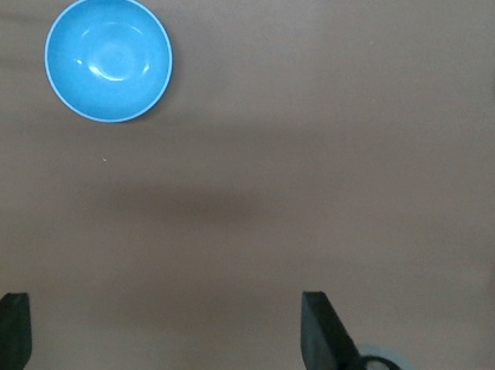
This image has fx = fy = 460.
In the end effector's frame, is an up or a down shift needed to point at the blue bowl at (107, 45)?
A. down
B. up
B

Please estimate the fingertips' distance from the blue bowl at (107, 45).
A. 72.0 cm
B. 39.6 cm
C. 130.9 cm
B

